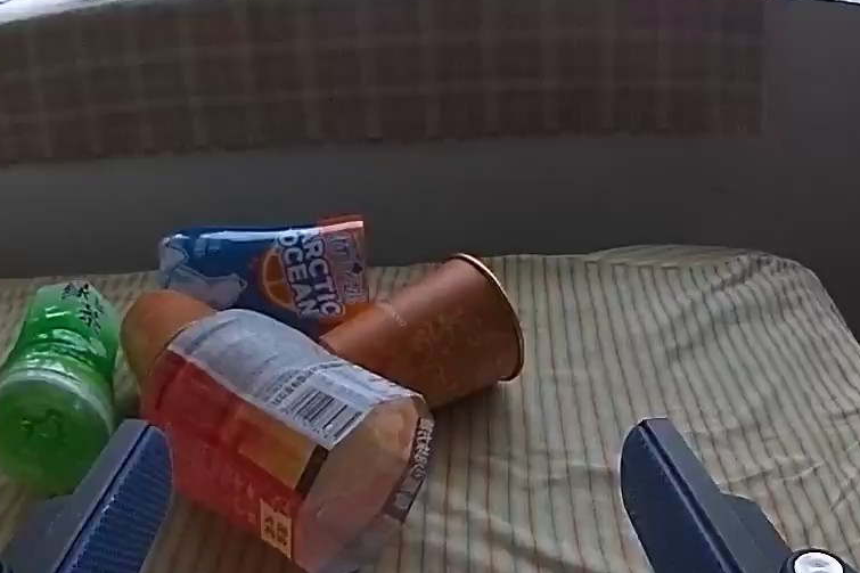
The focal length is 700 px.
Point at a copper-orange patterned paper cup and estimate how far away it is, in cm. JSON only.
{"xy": [444, 338], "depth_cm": 32.2}
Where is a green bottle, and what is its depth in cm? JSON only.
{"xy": [46, 420], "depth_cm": 28.1}
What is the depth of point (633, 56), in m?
0.53
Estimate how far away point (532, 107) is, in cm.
55.0
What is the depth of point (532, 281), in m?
0.46
